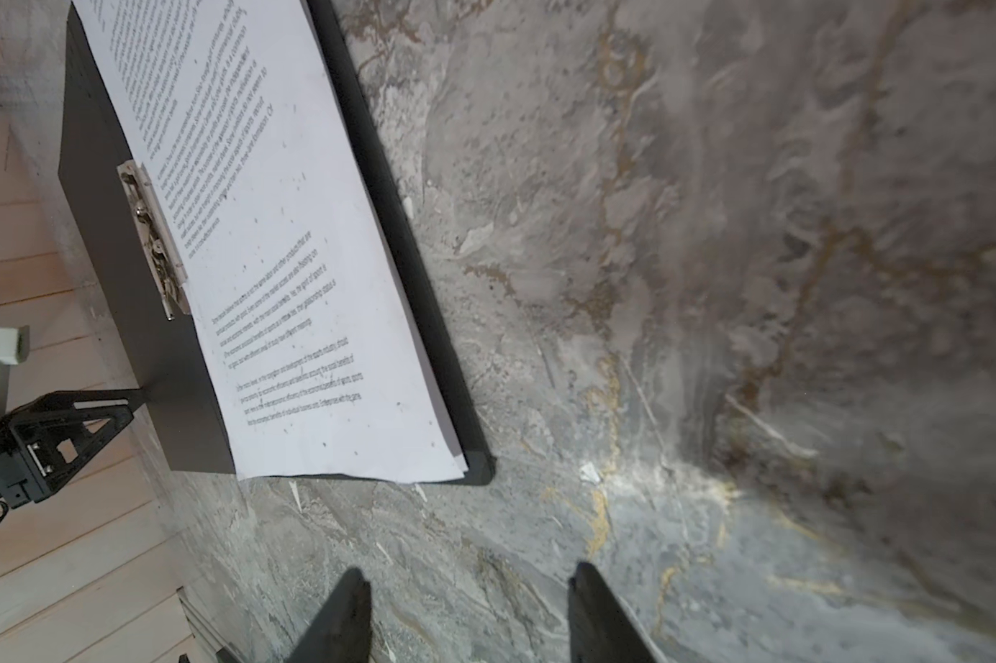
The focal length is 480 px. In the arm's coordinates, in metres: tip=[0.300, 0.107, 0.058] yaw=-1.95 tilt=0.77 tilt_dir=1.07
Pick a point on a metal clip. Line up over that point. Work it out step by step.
Metal clip: at (160, 253)
Where the gripper would land: (582, 473)
Error right in the image ≈ -0.296 m
Error up in the image ≈ 0.003 m
Image right, in the arm's axes = (cos(yaw), sin(yaw)) = (cos(-1.95), sin(-1.95)) = (-0.370, -0.929)
Image up, in the arm's axes = (-sin(yaw), cos(yaw)) = (0.929, -0.370)
Move = error right × image right + error up × image up = -0.296 × (-0.370, -0.929) + 0.003 × (0.929, -0.370) = (0.112, 0.274) m
Goal = tip + move = (0.300, 0.107) + (0.112, 0.274) = (0.412, 0.381) m
Distance to move = √(0.112² + 0.274²) = 0.296 m
Lined up to begin with (within 0.02 m)? 0.296 ≥ 0.02, so no
